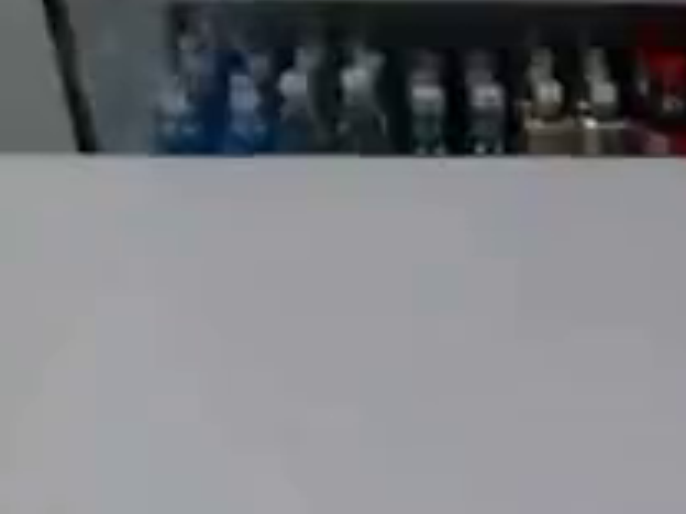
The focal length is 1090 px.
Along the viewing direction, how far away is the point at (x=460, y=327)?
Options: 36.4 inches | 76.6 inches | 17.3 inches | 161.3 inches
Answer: 17.3 inches
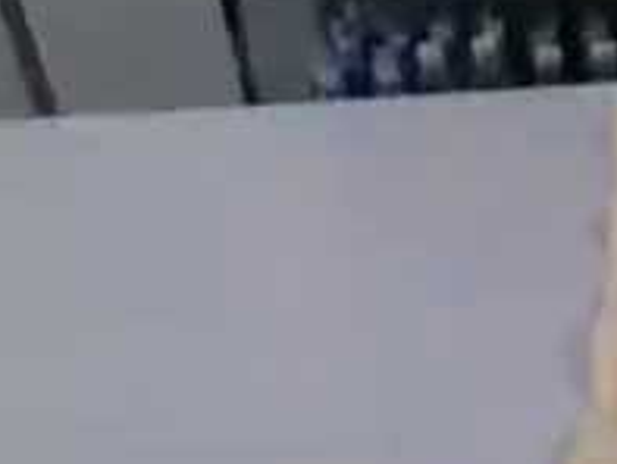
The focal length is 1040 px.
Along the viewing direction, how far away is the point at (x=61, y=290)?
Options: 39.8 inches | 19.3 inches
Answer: 19.3 inches
